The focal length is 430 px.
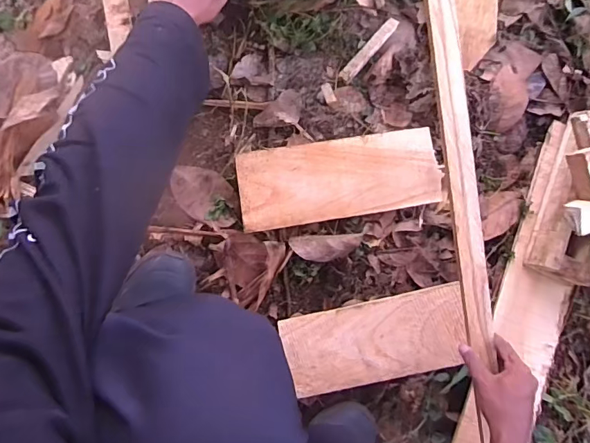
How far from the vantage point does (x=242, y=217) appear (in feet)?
2.128

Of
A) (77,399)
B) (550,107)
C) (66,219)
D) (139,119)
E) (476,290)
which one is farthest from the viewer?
(550,107)

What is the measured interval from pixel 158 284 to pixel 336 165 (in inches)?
12.27

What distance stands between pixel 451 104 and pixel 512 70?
230 millimetres

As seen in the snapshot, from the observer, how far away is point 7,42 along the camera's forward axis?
618mm

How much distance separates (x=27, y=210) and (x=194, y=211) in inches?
14.93

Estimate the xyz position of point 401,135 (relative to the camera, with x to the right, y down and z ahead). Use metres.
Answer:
(0.167, -0.134, 0.674)

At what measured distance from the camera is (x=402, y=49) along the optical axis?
67.7cm

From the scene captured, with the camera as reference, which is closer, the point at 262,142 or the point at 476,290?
the point at 476,290

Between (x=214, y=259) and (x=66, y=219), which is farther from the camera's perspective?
(x=214, y=259)

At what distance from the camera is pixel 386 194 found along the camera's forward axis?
672mm

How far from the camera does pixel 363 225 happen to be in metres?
0.677

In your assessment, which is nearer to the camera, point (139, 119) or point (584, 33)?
point (139, 119)

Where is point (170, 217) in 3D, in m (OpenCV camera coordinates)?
(-0.190, -0.007, 0.661)

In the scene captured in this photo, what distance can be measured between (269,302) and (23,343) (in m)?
0.461

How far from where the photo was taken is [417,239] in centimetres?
67.9

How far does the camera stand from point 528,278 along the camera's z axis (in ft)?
2.232

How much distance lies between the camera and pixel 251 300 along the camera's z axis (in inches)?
25.87

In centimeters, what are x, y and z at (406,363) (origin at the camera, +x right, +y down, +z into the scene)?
(16.9, 21.5, 65.6)

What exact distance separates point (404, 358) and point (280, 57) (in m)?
0.495

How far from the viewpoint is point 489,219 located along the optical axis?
2.269 ft

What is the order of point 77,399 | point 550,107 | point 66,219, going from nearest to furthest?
point 77,399, point 66,219, point 550,107

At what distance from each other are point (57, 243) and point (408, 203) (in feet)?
1.728
